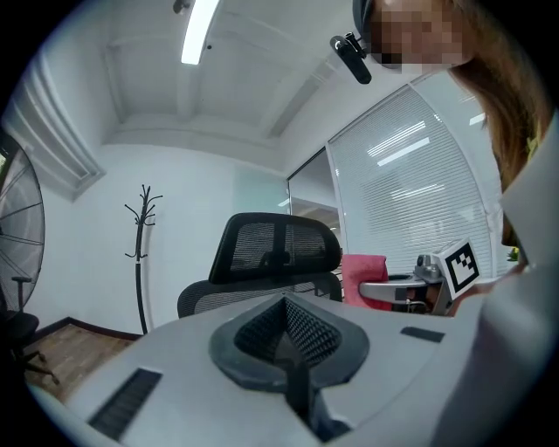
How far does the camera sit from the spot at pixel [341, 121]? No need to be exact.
Maybe 117 centimeters.
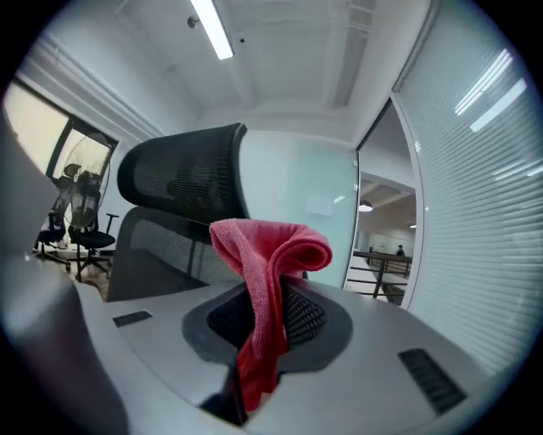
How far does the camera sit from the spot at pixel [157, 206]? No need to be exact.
Maybe 21 centimeters.
